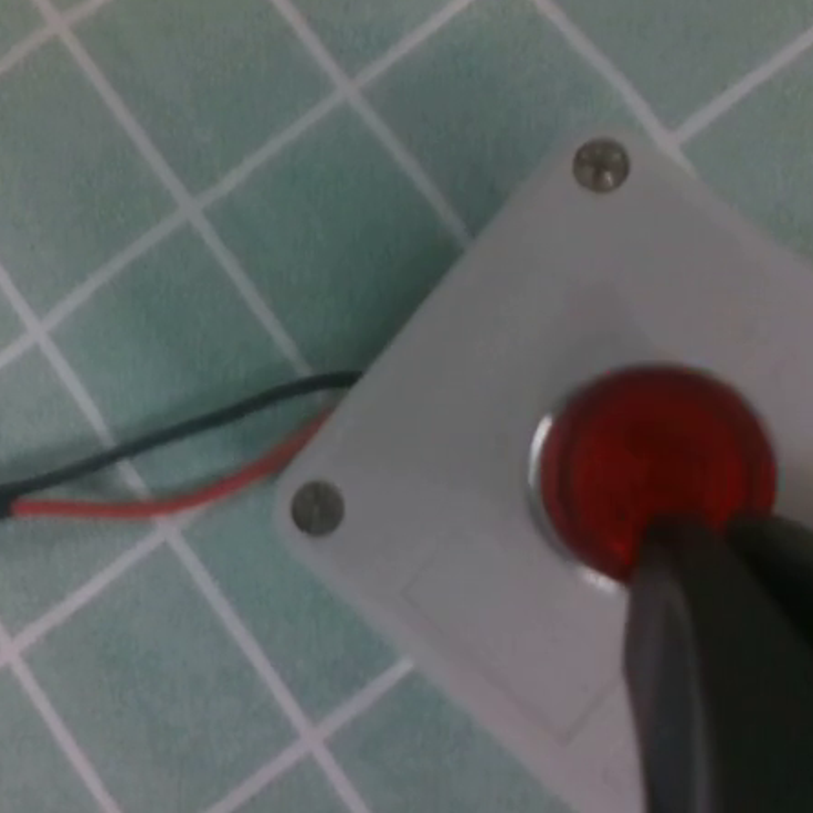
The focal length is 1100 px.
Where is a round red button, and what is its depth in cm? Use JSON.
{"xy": [642, 457], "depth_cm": 13.0}
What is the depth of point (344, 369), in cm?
21.9
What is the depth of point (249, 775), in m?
0.21
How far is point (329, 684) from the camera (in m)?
0.21
